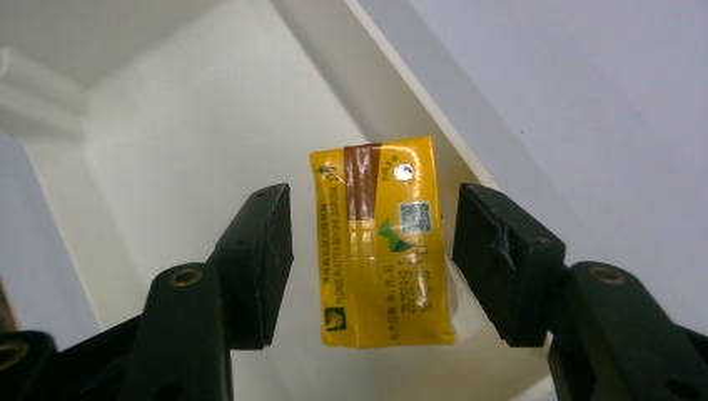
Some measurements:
Operator: Along the horizontal axis of the image, is the tray at pixel (169, 167) left or right of the carton at pixel (384, 251)?
Robot: Left.
Operator: Is the carton at pixel (384, 251) a place that the tray at pixel (169, 167) reaches by moving closer to the camera or farther from the camera?
Robot: Closer.
Operator: In the image, going from the tray at pixel (169, 167) to the carton at pixel (384, 251), is the direction up or down?
Robot: Down.
Operator: In terms of width, is the carton at pixel (384, 251) smaller than 90 mm?
Robot: Yes.
